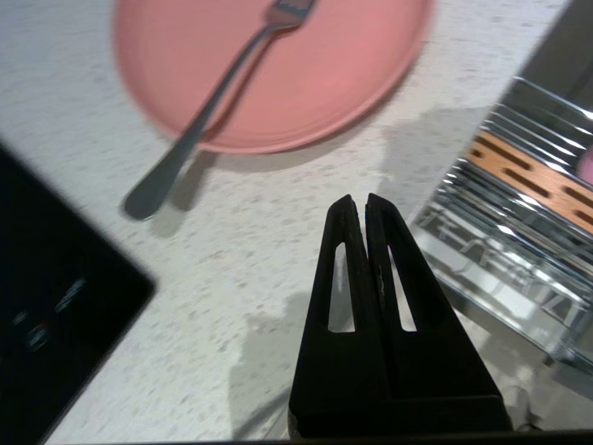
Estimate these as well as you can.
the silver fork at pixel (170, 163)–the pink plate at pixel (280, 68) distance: 0.089 m
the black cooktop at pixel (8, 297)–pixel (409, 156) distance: 0.260 m
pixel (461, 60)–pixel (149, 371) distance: 0.253 m
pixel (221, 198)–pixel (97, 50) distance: 0.148 m
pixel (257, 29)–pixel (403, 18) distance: 0.091 m
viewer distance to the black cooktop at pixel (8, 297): 0.263 m
